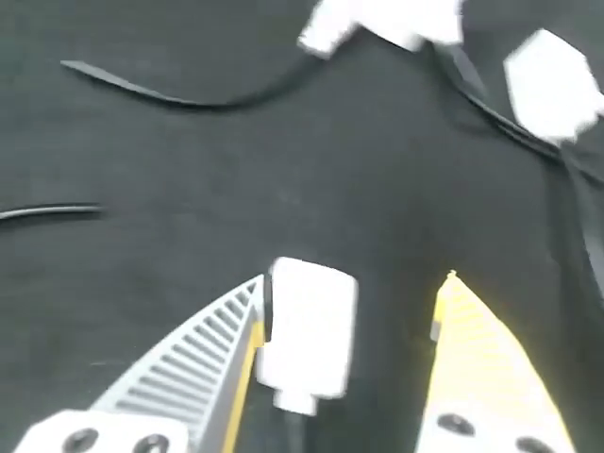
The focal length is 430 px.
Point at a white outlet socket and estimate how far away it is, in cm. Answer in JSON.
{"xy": [307, 330], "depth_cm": 16.9}
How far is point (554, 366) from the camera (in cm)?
21.2
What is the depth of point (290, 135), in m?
0.216
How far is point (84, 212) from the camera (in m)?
0.182
